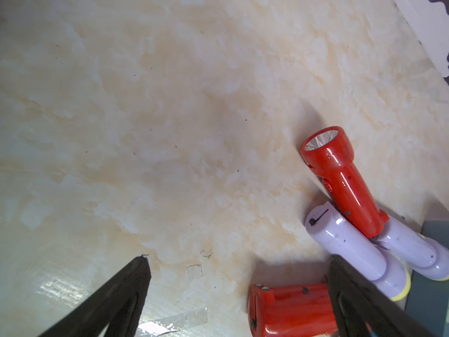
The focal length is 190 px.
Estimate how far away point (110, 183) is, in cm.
14.1
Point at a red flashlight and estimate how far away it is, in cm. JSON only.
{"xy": [327, 152], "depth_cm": 17.9}
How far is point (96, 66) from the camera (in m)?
0.144
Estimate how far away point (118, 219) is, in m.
0.141
